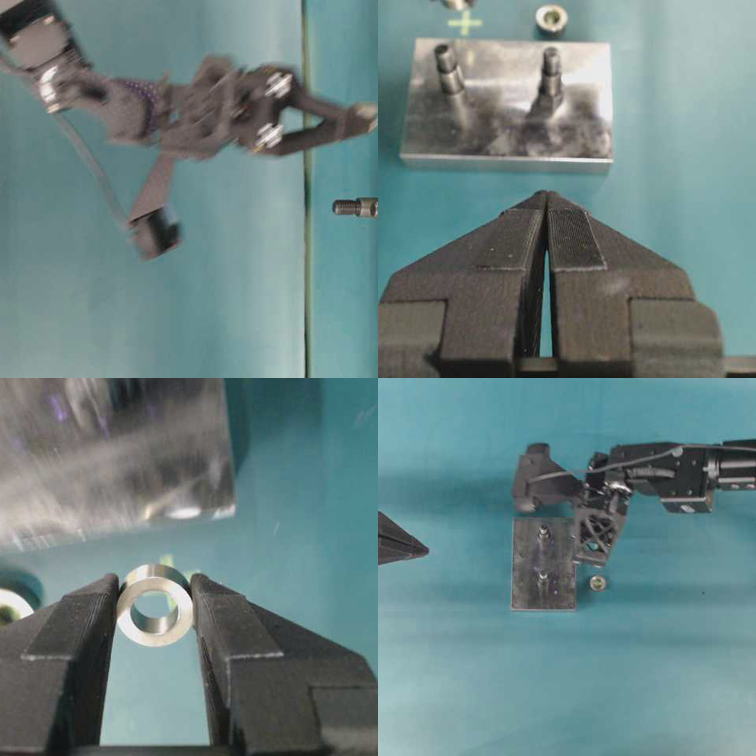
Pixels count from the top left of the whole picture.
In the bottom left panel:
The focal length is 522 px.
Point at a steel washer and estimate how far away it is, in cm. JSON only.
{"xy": [156, 637], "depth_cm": 16.4}
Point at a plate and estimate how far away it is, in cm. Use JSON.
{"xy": [67, 457], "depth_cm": 18.6}
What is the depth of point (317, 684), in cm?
8.1
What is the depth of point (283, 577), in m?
0.232
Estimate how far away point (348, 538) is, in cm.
22.4
